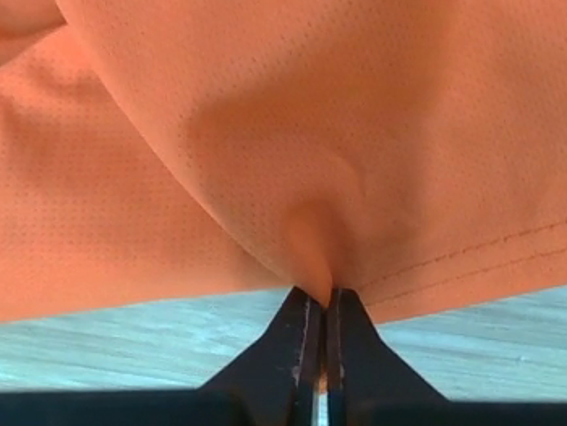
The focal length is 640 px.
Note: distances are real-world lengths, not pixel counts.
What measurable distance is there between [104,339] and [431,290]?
0.101m

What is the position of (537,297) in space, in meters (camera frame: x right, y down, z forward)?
(0.065, 0.022, 0.157)

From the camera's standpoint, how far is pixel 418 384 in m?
0.088

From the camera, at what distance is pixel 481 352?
0.543 feet

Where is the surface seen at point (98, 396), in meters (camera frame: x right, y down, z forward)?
(-0.010, 0.010, 0.036)

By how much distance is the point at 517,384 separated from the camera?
0.167 m

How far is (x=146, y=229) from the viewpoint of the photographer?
13.6 cm

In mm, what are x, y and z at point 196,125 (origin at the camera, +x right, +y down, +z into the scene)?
(-16, -16, 122)

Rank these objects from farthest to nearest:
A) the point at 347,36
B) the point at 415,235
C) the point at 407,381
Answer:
the point at 415,235 → the point at 347,36 → the point at 407,381

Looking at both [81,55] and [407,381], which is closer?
[407,381]

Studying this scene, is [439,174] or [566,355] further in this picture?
[566,355]

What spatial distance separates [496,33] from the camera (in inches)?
4.65

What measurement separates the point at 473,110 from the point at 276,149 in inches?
1.58

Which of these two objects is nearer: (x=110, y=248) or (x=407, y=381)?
(x=407, y=381)

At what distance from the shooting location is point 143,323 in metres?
0.186

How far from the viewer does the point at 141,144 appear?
13.4cm

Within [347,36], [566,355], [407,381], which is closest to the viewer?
[407,381]

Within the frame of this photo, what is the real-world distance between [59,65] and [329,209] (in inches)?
2.45

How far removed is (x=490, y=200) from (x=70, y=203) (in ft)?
0.286

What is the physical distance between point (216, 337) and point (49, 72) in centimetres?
8.6

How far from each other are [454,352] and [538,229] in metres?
0.049

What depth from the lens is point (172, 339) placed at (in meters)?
0.186

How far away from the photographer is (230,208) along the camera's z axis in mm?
128
